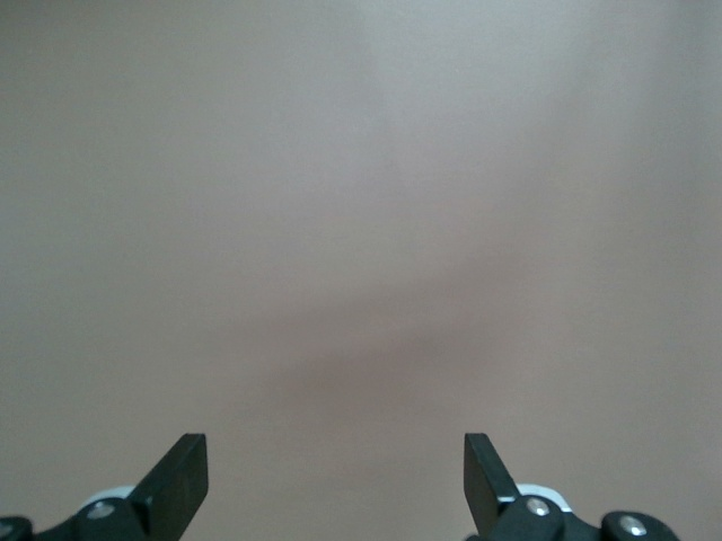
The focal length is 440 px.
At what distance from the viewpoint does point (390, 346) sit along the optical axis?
0.51 metres

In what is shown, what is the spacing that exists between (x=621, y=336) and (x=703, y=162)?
0.698 ft

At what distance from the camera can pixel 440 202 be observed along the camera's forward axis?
47.9 centimetres

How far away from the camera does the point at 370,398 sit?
517 mm

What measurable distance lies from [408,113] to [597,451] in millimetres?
467

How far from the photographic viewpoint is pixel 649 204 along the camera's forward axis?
487mm

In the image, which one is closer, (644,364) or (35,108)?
(35,108)

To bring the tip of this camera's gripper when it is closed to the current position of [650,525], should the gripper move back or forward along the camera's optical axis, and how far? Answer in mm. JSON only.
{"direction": "back", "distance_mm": 72}

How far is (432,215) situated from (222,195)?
9.00 inches

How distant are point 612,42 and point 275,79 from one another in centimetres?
35.4

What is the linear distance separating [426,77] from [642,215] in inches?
11.30

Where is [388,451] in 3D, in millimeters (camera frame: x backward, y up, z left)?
(-530, -214, -29)

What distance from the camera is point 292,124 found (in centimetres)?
45.8

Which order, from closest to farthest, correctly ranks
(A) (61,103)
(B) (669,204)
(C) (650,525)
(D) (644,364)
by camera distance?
(C) (650,525), (A) (61,103), (B) (669,204), (D) (644,364)

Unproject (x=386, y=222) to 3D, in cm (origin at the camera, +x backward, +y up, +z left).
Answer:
(-48.0, 5.8, -2.4)

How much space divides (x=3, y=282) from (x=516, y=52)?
1.986ft

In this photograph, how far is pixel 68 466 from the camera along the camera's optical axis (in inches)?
20.35

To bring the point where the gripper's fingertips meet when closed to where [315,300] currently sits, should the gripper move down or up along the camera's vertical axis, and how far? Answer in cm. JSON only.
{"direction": "up", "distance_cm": 3.4}

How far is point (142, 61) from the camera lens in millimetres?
442

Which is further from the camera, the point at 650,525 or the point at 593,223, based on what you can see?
the point at 593,223

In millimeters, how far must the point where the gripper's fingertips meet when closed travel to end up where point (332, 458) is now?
399

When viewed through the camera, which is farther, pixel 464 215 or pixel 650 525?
pixel 464 215

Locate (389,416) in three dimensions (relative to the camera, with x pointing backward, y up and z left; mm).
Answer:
(-522, -169, -30)

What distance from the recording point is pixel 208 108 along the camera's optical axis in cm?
45.3

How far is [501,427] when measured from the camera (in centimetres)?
52.9

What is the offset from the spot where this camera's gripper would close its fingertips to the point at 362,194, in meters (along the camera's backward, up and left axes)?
(-0.309, 0.150, -0.008)

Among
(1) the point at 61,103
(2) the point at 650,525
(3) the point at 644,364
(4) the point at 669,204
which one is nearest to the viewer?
(2) the point at 650,525
